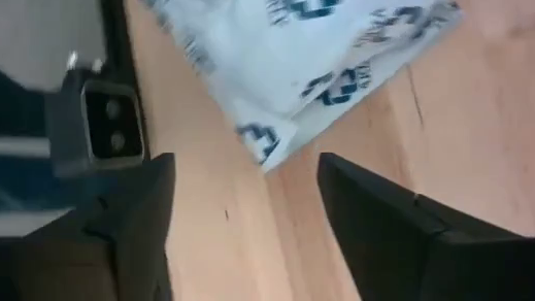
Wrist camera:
[request] Is the pouch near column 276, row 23 to the gripper's left or to its right?
[reply] right
[request] How far does the camera sit from the pouch (cm)? Digits only.
[reply] 14.0
[request] vertical offset, wrist-cam image, gripper line to the pouch
Report lengths in cm. Digits only. Use signs: + is down.
[reply] -4.3
